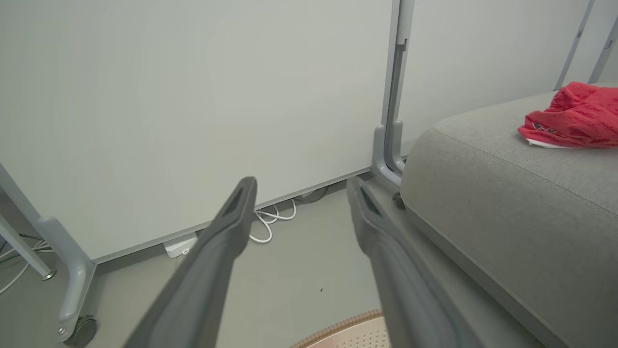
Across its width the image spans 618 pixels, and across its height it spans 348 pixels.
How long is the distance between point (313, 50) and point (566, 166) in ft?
1.835

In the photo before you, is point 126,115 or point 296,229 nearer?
point 126,115

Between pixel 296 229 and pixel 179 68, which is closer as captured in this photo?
pixel 179 68

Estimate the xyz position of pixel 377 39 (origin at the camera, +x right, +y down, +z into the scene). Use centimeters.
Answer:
(19.6, -36.4, 67.2)

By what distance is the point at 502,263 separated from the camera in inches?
16.64

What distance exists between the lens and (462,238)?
1.633 feet

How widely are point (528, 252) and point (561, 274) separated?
50 millimetres

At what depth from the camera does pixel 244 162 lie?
0.675 m

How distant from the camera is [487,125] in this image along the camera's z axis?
49.8 cm

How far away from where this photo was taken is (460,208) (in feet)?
1.603

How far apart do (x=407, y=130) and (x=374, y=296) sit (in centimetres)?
60.6

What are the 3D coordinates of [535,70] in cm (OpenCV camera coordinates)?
(105.6, -44.7, 105.5)

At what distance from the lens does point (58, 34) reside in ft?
1.309

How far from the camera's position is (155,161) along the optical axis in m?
0.574

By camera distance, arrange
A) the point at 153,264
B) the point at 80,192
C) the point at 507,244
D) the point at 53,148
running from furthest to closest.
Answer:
1. the point at 153,264
2. the point at 80,192
3. the point at 53,148
4. the point at 507,244

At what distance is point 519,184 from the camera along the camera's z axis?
15.18 inches

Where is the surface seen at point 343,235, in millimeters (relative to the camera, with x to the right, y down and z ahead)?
(107, 215, 735)

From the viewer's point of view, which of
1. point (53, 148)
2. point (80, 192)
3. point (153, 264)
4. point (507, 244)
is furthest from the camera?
point (153, 264)

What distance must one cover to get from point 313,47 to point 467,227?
551 mm

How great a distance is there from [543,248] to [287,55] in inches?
24.92

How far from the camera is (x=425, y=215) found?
1.941 ft

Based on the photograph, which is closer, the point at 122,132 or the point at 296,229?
the point at 122,132

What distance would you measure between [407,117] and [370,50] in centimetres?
31.2
